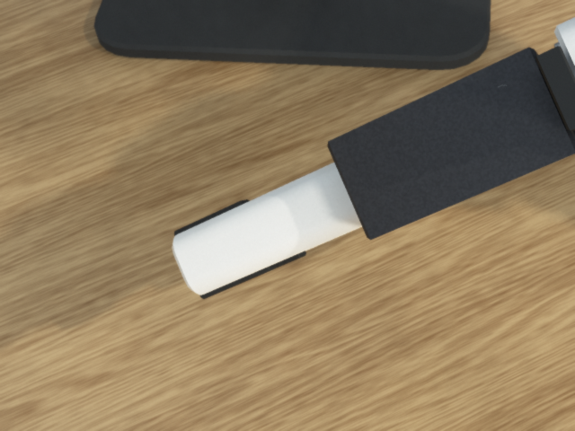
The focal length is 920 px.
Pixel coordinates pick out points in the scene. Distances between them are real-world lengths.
The distance from point (420, 253) to point (229, 307) is 89 mm.
In this image, point (229, 28) is behind point (448, 306) by roughly 107 mm.
The estimated distance from point (298, 266) to point (272, 193) is 150 mm.
Measured point to point, point (448, 306) and point (275, 46) are 178 mm apart.
Of point (420, 253) and point (275, 46), the one in front from the camera's view is point (420, 253).
Comparing point (229, 307) and point (272, 193), the smaller distance from the camera belongs to point (272, 193).
